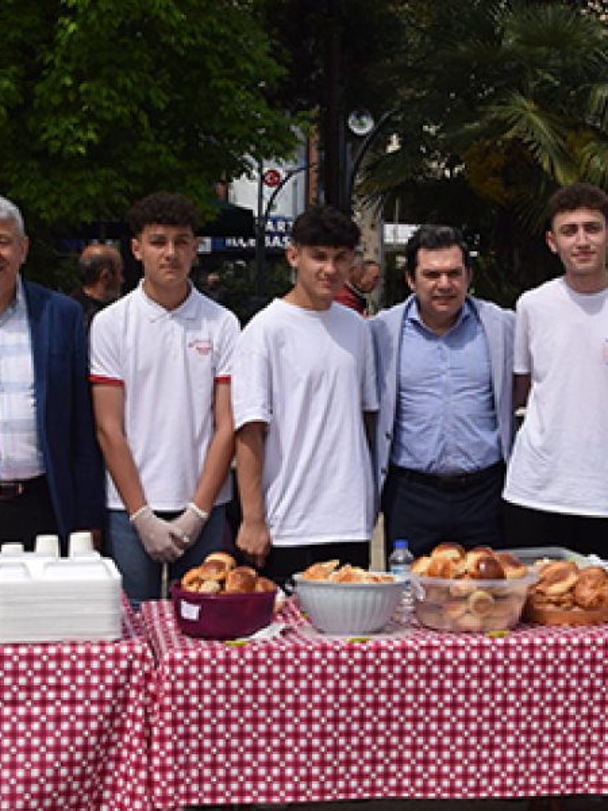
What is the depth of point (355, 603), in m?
3.502
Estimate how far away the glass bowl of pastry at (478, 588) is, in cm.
357.6
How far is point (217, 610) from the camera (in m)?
3.445
